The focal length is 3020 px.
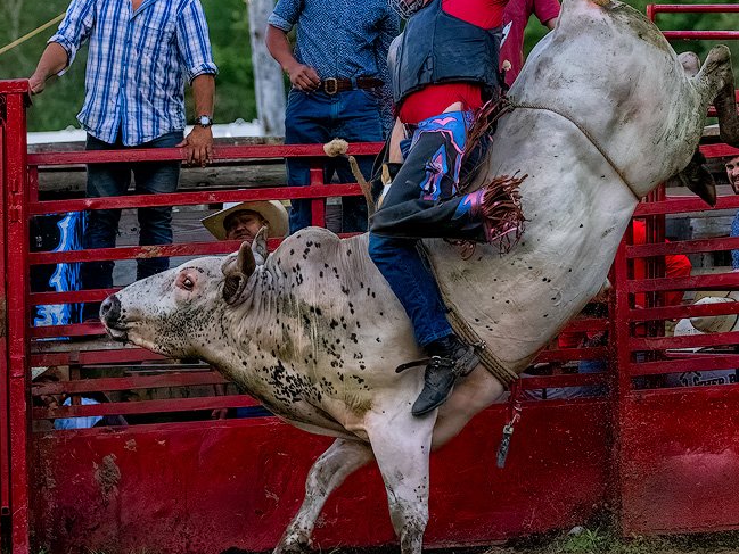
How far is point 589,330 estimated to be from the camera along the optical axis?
1425cm

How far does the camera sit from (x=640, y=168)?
12365 millimetres

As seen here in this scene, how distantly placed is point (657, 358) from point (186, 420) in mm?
2546

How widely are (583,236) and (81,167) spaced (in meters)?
6.79

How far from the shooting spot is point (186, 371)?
48.8 ft

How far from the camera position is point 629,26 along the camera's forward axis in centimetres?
1240

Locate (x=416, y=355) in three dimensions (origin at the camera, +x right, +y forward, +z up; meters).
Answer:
(0.19, 12.18, -0.32)

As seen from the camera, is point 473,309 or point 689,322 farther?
point 689,322

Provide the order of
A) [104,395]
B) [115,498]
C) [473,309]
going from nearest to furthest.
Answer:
[473,309], [115,498], [104,395]

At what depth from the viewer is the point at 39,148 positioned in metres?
24.4

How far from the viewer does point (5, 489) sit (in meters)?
14.1

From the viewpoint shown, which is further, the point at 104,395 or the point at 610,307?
the point at 104,395

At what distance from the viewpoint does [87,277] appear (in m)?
15.5

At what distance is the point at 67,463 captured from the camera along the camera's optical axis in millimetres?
14399

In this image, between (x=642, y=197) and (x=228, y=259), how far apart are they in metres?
1.75

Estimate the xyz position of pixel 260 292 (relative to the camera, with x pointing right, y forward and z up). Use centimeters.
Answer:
(-45, 1255, -7)

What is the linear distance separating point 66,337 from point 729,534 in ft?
10.8

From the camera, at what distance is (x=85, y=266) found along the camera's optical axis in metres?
15.6

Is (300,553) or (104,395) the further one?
(104,395)

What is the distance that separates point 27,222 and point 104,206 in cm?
39

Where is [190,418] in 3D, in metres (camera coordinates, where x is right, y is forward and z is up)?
(-0.97, 16.36, -0.76)

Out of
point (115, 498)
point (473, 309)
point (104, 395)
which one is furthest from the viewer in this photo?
point (104, 395)

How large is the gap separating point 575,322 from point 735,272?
0.79 metres
